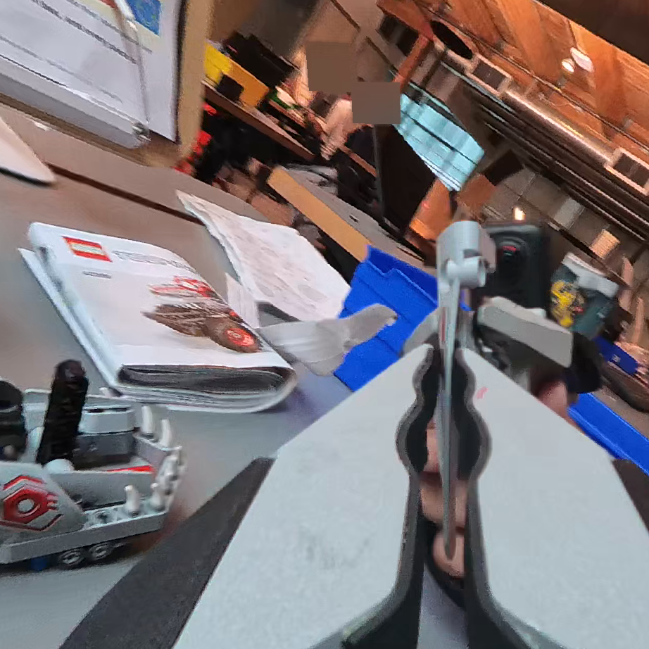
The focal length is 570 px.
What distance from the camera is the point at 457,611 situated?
0.270 meters

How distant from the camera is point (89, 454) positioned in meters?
0.216

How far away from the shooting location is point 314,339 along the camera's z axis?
335 millimetres

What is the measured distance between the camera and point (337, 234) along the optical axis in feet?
2.746

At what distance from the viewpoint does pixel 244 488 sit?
9.1 centimetres

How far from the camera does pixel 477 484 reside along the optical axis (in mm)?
84

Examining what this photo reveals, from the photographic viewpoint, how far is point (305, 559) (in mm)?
76

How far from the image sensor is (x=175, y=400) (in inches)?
12.13

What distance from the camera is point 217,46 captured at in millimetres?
2304
